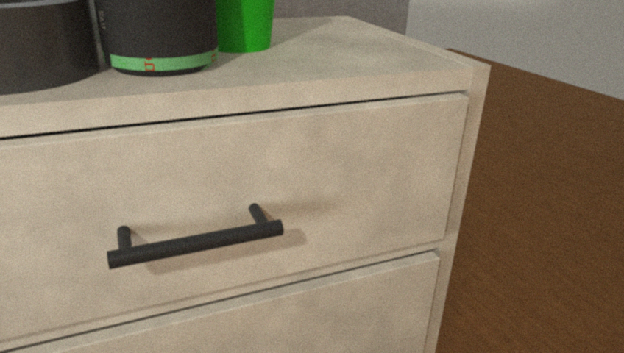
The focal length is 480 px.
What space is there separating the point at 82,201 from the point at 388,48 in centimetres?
28.1

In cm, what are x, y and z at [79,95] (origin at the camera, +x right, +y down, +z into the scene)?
(-13.6, -4.7, 28.3)

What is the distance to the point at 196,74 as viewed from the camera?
333mm

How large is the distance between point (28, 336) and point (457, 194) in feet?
1.148

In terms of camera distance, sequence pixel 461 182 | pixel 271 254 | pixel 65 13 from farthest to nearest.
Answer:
pixel 461 182
pixel 271 254
pixel 65 13

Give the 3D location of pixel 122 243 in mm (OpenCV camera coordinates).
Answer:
(-114, 40, 289)

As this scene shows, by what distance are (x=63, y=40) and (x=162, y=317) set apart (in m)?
0.204

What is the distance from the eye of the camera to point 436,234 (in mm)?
423

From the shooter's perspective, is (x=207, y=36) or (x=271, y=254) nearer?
(x=207, y=36)

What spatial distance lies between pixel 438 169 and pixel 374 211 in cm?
6.3

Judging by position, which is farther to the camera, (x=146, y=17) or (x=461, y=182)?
(x=461, y=182)

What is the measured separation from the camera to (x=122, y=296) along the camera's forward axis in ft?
1.080

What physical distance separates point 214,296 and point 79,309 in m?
0.096

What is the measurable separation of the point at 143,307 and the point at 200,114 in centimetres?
14.4

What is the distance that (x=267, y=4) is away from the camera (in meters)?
0.387

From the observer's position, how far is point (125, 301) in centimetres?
33.2

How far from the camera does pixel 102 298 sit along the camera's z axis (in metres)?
0.324

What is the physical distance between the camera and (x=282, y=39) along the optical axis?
45.2cm

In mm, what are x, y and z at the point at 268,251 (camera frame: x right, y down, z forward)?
(-32, 56, 361)

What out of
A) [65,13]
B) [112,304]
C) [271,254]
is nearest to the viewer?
[65,13]

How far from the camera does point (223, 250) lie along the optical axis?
34.5 centimetres

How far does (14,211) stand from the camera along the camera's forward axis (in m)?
0.278

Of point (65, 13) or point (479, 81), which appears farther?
point (479, 81)
